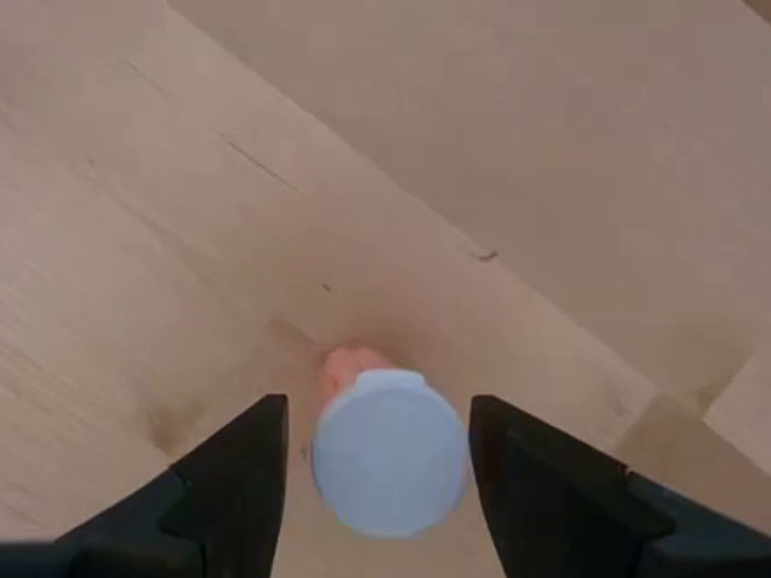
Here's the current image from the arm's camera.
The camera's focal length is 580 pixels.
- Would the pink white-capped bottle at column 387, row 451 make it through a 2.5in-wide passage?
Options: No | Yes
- Yes
